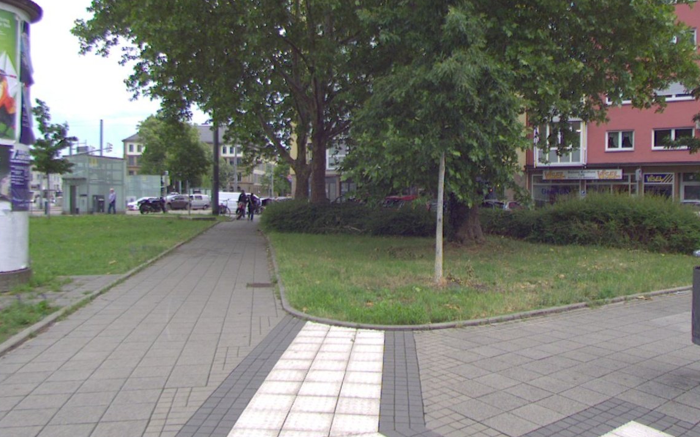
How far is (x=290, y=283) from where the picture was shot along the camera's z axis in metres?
9.58

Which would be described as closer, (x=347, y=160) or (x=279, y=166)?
(x=347, y=160)

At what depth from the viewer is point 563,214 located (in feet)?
59.8

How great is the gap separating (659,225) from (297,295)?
1242 centimetres

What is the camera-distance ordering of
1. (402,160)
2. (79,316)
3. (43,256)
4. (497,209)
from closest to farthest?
(79,316) < (402,160) < (43,256) < (497,209)

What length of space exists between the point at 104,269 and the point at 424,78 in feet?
22.4

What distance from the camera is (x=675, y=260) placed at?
13663mm

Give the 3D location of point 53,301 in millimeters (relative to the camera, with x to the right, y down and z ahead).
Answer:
(-3500, 949, 7443)

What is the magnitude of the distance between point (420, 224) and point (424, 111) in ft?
40.0

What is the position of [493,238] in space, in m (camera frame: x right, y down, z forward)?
(4.17, 0.56, 17.35)

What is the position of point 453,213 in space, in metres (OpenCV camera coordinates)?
(2.97, -0.14, 17.05)

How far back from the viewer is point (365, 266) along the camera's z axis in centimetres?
1166

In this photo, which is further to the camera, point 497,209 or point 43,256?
point 497,209

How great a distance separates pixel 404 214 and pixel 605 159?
72.8 feet

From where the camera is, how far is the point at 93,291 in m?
8.71

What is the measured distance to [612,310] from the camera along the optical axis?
758cm

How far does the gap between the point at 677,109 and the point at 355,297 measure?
34.4 meters

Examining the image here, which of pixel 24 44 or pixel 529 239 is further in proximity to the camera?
pixel 529 239

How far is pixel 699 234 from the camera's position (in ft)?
51.3

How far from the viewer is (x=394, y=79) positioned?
9.60m

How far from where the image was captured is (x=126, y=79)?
79.7 ft

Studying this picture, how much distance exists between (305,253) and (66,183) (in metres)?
37.1

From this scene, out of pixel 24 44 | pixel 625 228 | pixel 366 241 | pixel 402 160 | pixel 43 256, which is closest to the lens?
pixel 24 44
